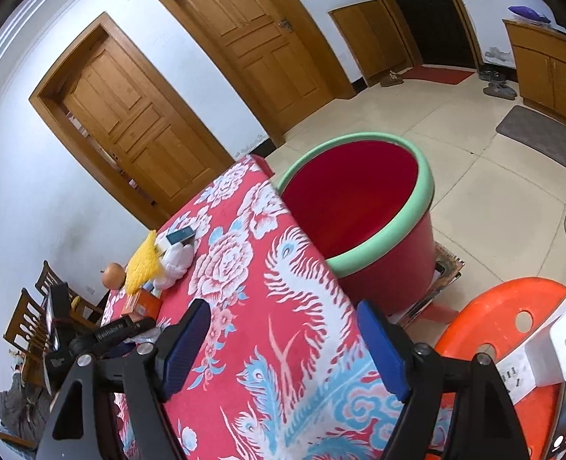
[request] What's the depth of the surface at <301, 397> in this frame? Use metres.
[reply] That's 0.136 metres.
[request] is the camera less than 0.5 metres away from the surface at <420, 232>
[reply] Yes.
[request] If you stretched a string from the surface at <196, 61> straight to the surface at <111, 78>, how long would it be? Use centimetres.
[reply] ~82.2 centimetres
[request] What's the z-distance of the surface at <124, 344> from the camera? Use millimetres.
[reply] It's roughly 260 millimetres from the lens.
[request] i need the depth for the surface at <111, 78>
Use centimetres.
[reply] About 130.6 centimetres from the camera.
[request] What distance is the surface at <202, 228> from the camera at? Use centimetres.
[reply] Around 40.2 centimetres.
